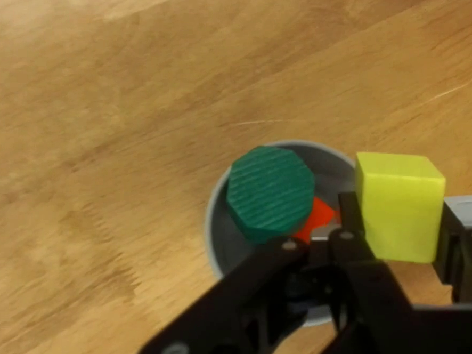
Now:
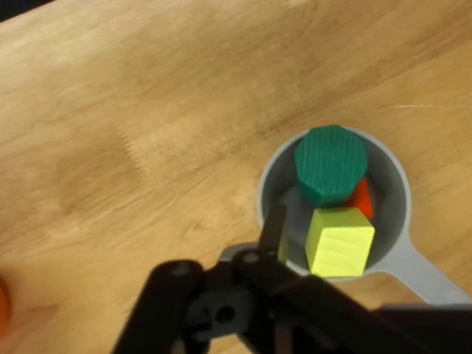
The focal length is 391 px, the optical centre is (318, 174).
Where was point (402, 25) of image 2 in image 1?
[240, 39]
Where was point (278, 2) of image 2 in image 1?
[90, 17]
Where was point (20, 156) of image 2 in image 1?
out of view
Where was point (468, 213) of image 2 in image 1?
hidden
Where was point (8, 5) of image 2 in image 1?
out of view
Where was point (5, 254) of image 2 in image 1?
out of view
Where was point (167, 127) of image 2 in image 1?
out of view
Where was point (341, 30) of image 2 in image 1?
[170, 45]
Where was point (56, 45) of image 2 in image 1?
out of view
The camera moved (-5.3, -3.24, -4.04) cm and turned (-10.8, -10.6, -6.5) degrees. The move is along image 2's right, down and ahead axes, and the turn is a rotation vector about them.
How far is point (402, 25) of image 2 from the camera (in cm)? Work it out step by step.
In image 1: (240, 39)
Lens distortion: small
Corrected for the turn = (240, 39) rotated by (10.8, 10.6, 6.5) degrees = (331, -52)
Parallax in y = -52 - 25 = -77 px
Pixels from centre = -52 - 174 = -226 px
Depth = (focal length × move down - pixels from centre × move ahead) / parallax = (391 × (-3.24) - (-226) × (-4.04)) / (-77) = (-1266.84 - 913.04) / (-77) = -2179.88 / (-77) = 28.3 cm
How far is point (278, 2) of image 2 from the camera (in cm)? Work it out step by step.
In image 1: (90, 17)
Lens distortion: small
Corrected for the turn = (90, 17) rotated by (10.8, 10.6, 6.5) degrees = (184, -81)
Parallax in x = 184 - 278 = -94 px
Pixels from centre = 184 - 318 = -134 px
Depth = (focal length × move right - pixels from centre × move ahead) / parallax = (391 × (-5.3) - (-134) × (-4.04)) / (-94) = (-2072.3 - 541.36) / (-94) = -2613.66 / (-94) = 27.8 cm
